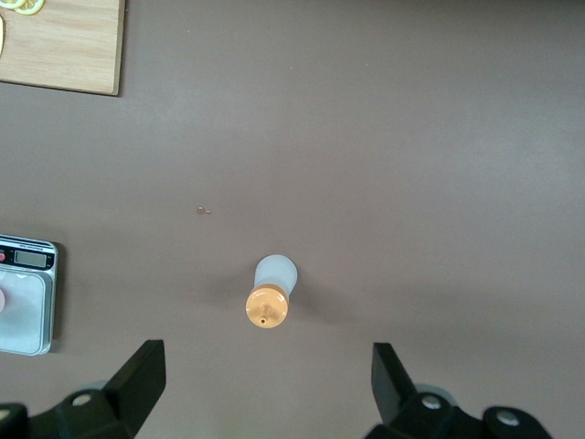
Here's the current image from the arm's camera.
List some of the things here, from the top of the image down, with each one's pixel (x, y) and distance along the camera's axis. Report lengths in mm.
- wooden cutting board: [76, 45]; 565 mm
- silver digital kitchen scale: [27, 266]; 597 mm

